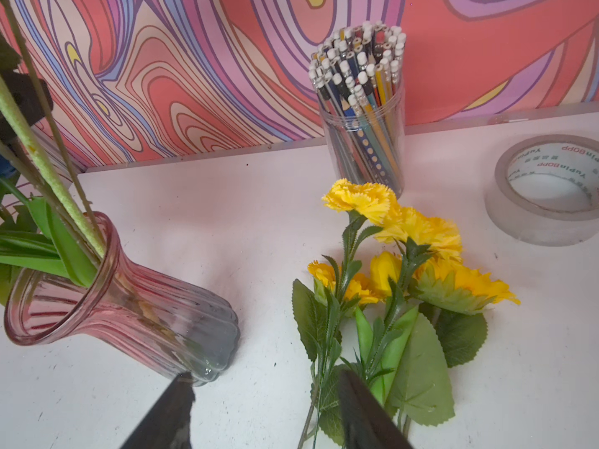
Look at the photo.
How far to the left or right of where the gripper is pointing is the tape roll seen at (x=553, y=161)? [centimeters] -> right: 30.8
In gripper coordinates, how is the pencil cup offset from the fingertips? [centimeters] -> right: 9.7, up: 3.5 and forward: 23.8
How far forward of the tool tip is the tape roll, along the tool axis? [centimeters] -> 24.2
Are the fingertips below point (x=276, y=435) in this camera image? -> no
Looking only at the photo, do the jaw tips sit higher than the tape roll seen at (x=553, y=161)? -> no
